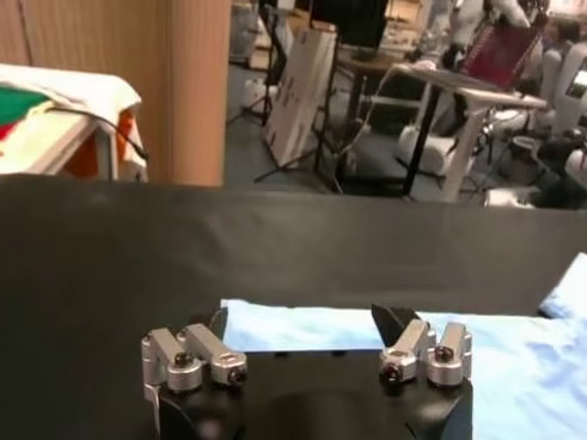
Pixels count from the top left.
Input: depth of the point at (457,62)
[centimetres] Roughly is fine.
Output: 260 cm
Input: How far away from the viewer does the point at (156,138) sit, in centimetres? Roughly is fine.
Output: 176 cm
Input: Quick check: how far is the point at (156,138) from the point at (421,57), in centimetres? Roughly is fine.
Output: 216 cm
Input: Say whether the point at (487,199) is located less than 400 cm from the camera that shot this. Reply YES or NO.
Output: YES
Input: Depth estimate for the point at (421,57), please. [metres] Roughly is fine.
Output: 2.96 m
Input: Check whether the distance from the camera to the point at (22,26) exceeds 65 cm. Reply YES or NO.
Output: YES
